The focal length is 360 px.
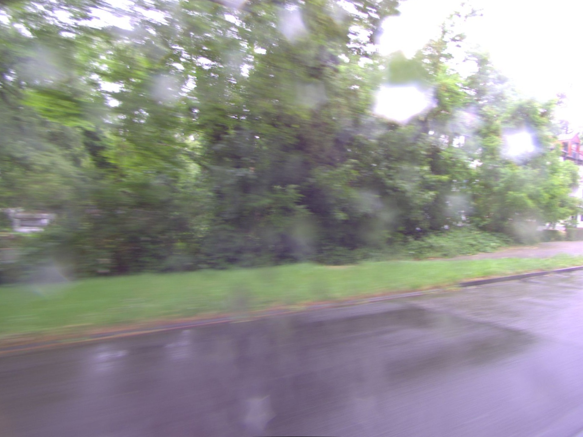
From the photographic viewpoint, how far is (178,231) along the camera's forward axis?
1404 cm

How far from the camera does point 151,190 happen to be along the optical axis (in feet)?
41.7

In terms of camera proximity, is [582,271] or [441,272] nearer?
[441,272]

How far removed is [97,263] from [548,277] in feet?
45.4

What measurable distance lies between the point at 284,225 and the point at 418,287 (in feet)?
22.9

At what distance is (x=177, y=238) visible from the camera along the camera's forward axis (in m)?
13.2

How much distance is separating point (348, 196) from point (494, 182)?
31.0 feet

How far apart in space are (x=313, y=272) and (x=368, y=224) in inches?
317

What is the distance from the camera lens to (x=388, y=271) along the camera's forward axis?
8022mm

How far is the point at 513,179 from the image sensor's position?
56.7 feet

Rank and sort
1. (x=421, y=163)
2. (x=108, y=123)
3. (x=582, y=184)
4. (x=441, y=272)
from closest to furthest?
(x=441, y=272), (x=108, y=123), (x=421, y=163), (x=582, y=184)

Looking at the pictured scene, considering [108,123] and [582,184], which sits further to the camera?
[582,184]

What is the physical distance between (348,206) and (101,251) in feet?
29.8

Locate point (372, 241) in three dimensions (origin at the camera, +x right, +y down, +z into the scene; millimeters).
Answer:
(3554, 968, 15670)

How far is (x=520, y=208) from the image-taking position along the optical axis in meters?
18.9

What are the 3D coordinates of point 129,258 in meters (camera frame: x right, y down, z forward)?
(-5.77, 1.37, 12.92)

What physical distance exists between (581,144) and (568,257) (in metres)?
51.5

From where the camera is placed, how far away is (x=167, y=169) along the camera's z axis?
562 inches

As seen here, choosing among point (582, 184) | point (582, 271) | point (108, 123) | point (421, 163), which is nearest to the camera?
point (108, 123)

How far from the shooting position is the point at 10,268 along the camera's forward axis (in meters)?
11.9

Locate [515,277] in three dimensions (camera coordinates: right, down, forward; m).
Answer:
(5.82, 1.47, 9.21)

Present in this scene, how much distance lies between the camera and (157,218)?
13.2 metres

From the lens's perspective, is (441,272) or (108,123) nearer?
(441,272)
